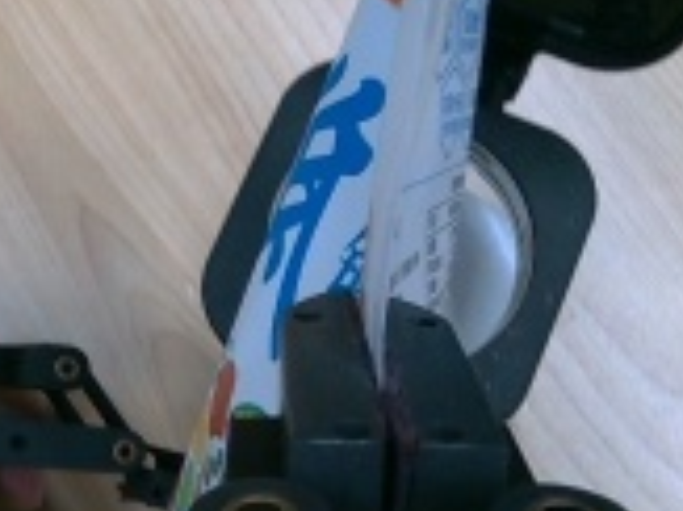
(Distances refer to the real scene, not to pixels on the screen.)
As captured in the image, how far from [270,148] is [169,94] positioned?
0.10 metres

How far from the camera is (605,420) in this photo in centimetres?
27.2

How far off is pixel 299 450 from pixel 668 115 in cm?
25.1

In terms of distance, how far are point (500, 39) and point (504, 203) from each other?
0.04m

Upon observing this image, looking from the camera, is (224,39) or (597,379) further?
(224,39)

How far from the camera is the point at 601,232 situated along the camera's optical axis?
28.7 cm

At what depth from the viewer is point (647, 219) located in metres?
0.29

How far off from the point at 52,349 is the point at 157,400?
7.6cm

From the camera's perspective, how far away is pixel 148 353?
0.886 feet

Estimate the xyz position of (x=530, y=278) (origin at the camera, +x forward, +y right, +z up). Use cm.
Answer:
(19.6, 4.0, -0.5)

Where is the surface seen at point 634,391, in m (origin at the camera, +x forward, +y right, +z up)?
(0.274, 0.087, -0.041)

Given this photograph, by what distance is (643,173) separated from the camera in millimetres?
293

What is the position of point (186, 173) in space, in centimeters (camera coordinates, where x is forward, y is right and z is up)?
(28.6, -4.9, 2.5)

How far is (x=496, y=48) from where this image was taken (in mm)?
204

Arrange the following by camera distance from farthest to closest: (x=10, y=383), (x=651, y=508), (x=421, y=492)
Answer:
1. (x=651, y=508)
2. (x=10, y=383)
3. (x=421, y=492)

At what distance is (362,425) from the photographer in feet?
0.27

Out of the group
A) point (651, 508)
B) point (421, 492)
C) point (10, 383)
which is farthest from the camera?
point (651, 508)

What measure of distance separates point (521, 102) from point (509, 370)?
0.13 m

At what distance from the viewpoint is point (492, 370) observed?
0.19 metres

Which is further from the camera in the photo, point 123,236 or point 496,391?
point 123,236

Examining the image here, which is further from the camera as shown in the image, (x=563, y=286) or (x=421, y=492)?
(x=563, y=286)

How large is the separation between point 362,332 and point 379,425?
2.7 centimetres

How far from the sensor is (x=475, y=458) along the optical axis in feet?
0.26
